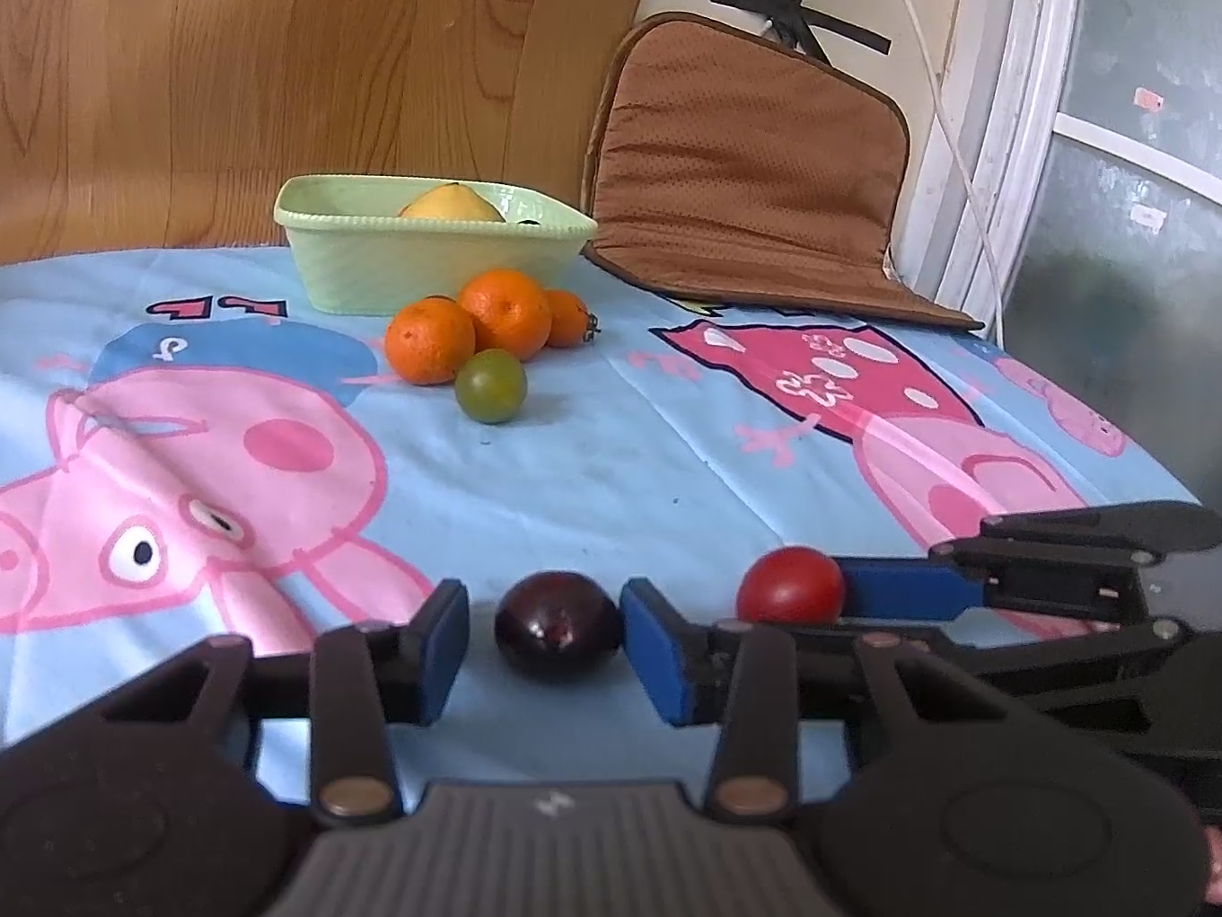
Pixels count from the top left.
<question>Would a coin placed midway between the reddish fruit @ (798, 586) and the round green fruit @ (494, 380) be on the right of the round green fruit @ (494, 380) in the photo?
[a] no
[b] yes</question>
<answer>[b] yes</answer>
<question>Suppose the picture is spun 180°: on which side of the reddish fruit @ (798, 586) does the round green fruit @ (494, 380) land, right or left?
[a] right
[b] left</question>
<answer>[a] right</answer>
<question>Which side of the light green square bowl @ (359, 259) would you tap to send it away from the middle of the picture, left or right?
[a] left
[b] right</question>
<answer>[b] right</answer>
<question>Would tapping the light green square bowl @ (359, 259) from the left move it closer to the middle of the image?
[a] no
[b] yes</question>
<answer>[b] yes</answer>
